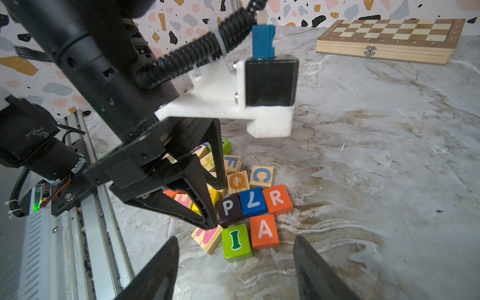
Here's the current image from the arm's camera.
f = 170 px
Before I do anything, I need to know how wide the blue block seen at (252,200) is. Answer: 30mm
